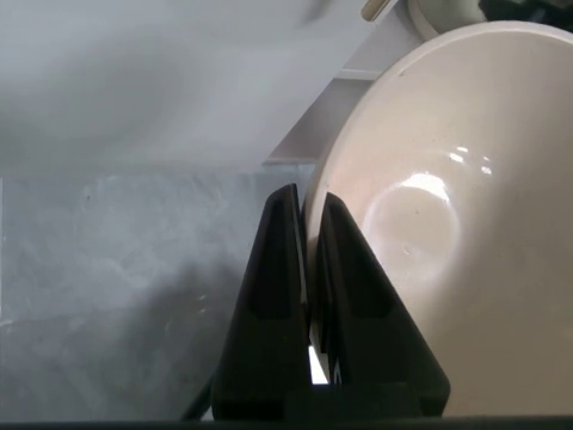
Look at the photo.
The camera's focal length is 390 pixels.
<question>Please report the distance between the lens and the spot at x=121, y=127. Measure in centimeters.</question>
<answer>About 42.5 cm.</answer>
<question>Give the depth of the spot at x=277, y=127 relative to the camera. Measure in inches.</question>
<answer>About 19.7 in.</answer>
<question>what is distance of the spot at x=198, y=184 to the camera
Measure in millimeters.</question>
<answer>About 763 mm.</answer>
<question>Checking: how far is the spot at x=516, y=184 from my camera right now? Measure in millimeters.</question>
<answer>About 168 mm.</answer>
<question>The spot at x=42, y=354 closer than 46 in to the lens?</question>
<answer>Yep.</answer>
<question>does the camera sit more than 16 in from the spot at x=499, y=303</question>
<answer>Nope.</answer>
